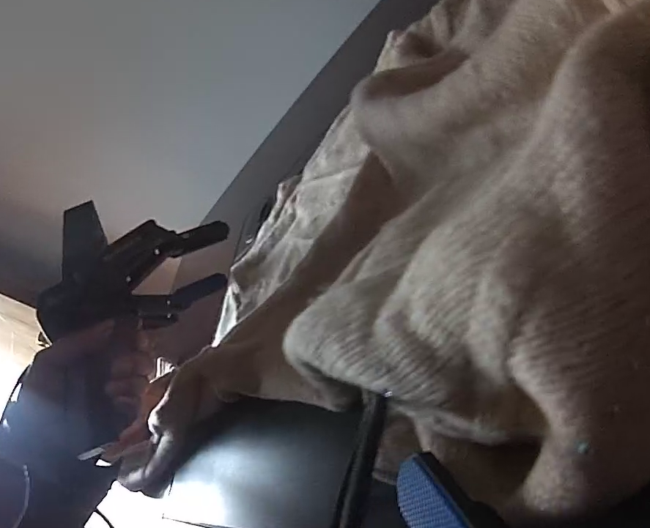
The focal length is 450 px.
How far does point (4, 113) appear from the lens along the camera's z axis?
2.501ft

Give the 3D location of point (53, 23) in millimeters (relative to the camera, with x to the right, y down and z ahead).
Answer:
(-438, -451, 617)

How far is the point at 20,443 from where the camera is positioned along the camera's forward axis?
0.276m

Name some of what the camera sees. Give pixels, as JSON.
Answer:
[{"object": "sweater", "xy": [552, 208]}]

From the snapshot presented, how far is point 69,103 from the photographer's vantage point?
2.481ft

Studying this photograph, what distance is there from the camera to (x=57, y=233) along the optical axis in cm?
104.9

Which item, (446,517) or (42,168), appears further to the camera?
(42,168)

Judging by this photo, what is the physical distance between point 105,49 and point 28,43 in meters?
0.162

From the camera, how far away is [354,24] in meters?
0.633

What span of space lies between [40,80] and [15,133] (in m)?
0.176

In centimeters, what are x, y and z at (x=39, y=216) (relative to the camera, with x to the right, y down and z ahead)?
(-72.1, -14.5, 100.0)

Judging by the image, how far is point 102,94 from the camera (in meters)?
0.745

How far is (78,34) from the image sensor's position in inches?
25.35

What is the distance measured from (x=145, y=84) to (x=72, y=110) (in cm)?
18.0

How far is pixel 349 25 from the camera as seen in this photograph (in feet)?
2.085

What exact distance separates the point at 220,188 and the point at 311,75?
0.325m

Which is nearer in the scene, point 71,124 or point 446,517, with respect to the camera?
point 446,517
